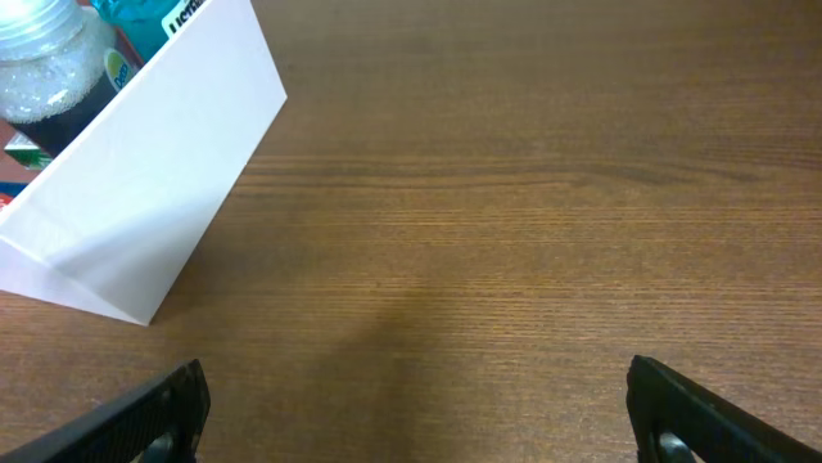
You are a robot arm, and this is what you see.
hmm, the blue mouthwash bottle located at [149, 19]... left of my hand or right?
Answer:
Left.
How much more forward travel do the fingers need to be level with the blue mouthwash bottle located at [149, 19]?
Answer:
About 15.4 centimeters, forward only.
